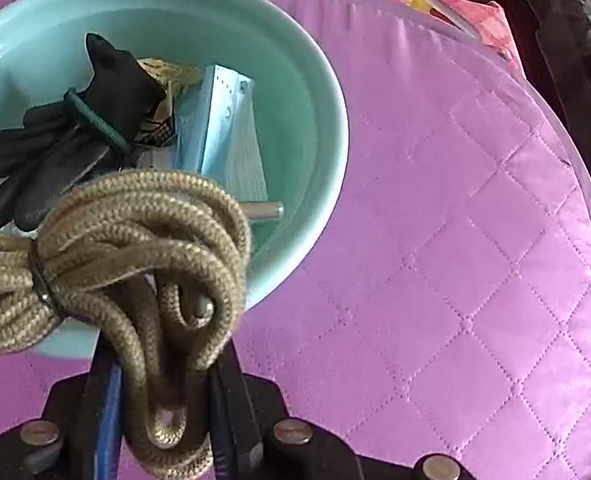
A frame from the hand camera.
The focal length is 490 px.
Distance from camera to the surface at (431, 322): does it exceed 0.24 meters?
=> Yes
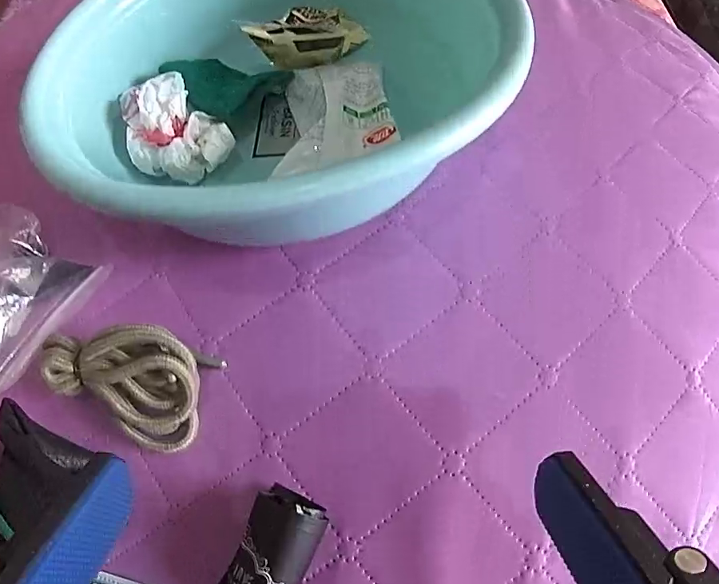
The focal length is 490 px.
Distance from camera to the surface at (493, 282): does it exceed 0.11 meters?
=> Yes
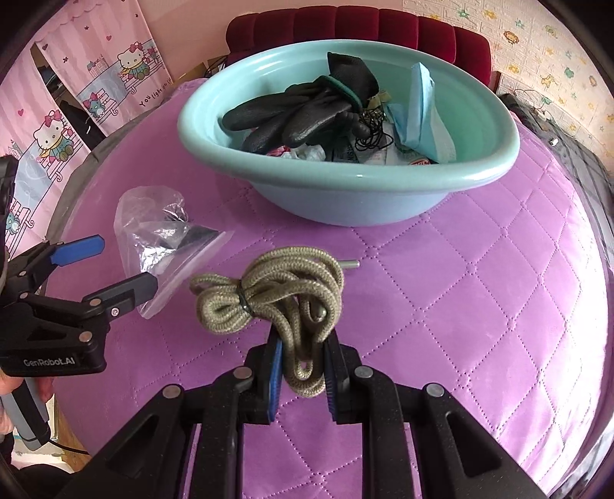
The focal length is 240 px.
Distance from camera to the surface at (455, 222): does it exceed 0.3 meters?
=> No
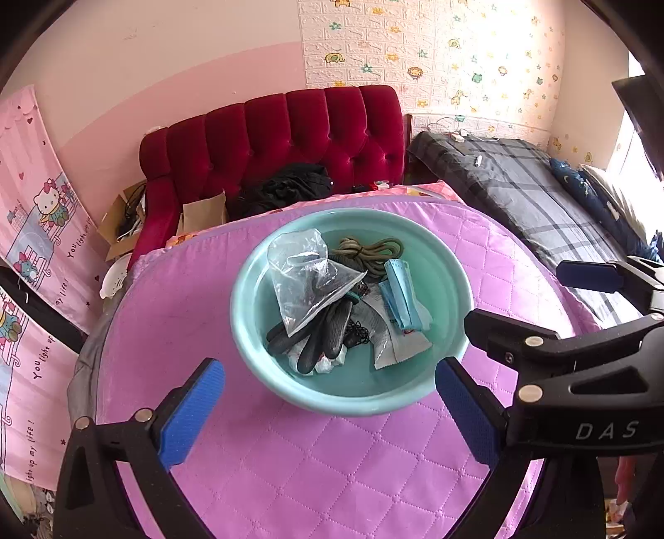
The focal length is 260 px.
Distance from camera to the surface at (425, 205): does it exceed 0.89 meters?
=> No
